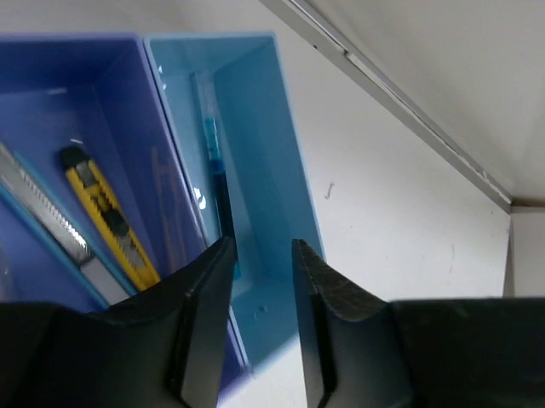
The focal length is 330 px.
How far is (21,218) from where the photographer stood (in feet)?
0.54

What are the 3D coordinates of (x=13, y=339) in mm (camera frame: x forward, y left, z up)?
(32, 26, -13)

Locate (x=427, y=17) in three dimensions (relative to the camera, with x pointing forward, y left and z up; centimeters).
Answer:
(29.0, -13.4, 16.9)

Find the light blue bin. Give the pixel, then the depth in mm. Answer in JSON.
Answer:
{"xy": [294, 178], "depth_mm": 197}

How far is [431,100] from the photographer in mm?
413

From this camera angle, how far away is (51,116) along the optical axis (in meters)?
0.17

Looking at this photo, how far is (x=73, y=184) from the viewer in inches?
6.76

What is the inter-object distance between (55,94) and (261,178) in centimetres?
12.1

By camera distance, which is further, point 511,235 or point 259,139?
point 511,235

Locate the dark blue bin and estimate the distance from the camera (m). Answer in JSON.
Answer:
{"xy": [119, 93], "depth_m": 0.159}

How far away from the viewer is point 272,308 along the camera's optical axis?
21.8 cm

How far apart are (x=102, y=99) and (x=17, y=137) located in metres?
0.04

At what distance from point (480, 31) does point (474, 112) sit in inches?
5.60

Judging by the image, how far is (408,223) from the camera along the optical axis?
1.342ft

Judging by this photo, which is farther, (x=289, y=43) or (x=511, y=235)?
(x=511, y=235)

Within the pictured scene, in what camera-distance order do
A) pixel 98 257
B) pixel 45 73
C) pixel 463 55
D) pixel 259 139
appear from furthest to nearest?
pixel 463 55 → pixel 259 139 → pixel 98 257 → pixel 45 73

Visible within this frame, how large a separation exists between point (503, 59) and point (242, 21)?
0.847 ft

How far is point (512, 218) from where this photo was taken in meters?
0.73

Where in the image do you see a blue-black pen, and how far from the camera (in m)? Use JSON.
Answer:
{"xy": [217, 174], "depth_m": 0.232}

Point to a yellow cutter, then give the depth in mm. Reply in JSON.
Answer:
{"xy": [106, 217], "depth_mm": 182}

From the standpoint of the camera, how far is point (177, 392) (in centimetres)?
7.3
